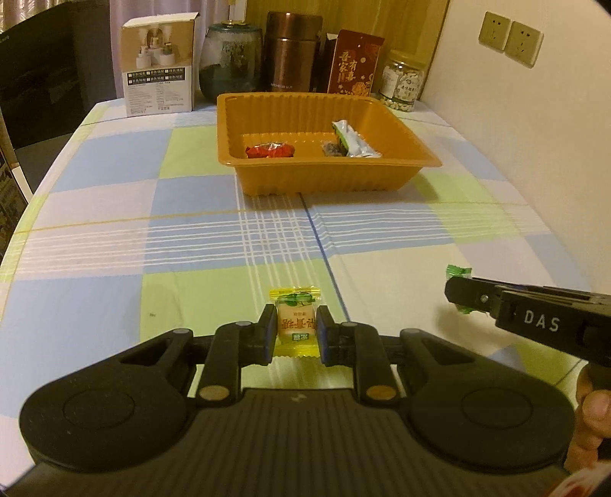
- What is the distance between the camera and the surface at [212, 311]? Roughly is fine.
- 22 centimeters
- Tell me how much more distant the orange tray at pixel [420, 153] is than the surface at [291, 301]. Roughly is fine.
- 19 centimeters
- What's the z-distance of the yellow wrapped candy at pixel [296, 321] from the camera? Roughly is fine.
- 15 centimeters
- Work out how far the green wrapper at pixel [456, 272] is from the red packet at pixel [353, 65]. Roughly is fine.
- 50 centimeters
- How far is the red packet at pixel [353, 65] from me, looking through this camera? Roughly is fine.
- 50 centimeters
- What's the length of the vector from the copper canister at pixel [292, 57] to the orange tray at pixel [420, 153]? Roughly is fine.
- 31 centimeters
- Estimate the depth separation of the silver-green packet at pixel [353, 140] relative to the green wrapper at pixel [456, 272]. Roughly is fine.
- 17 centimeters
